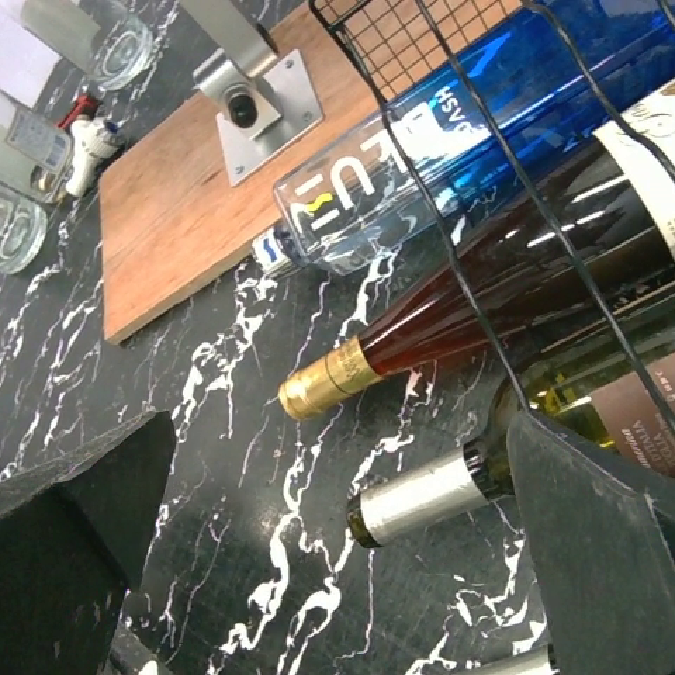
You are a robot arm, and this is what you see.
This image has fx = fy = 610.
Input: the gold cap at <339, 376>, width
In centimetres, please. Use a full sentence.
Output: The breadth of the gold cap at <339, 376> is about 2.7 cm.
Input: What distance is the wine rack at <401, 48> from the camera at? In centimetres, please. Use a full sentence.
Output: The distance from the camera to the wine rack at <401, 48> is 46.6 cm.
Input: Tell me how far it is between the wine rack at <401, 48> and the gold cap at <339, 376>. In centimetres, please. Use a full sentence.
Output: As the crow flies, the wine rack at <401, 48> to the gold cap at <339, 376> is 27.5 cm.
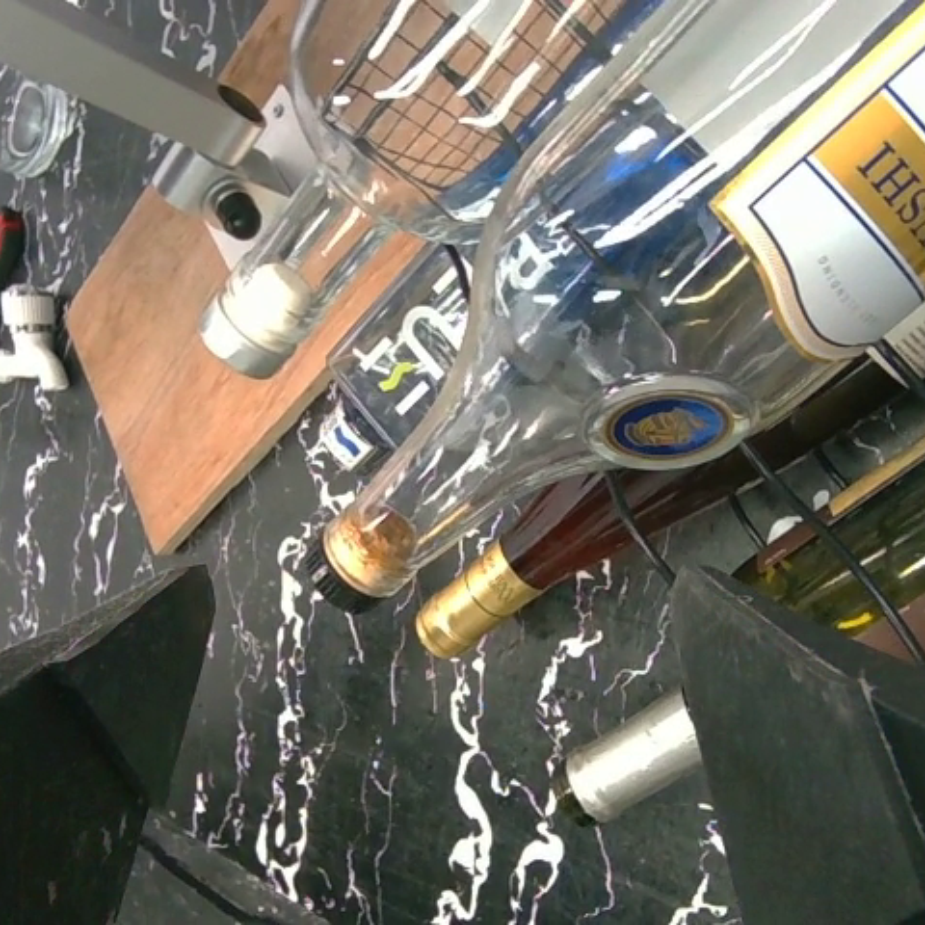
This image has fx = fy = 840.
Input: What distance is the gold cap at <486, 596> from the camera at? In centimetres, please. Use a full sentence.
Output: The distance from the camera to the gold cap at <486, 596> is 35.8 cm.
